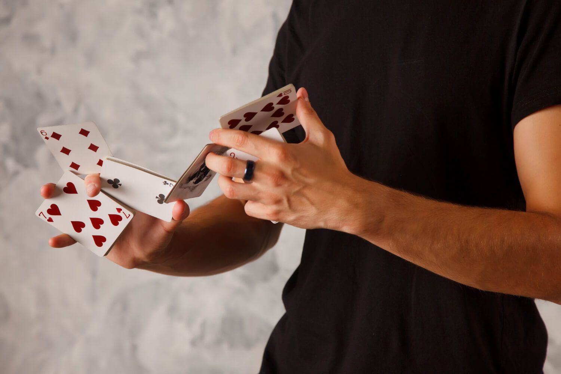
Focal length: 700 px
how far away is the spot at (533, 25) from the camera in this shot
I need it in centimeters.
73.9 cm
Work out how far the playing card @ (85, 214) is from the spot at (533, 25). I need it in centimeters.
54.2 cm
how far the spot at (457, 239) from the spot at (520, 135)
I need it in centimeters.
14.4 cm
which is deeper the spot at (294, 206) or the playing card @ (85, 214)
the playing card @ (85, 214)
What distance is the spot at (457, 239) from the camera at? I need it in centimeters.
69.0 cm
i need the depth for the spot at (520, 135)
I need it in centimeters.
74.3 cm
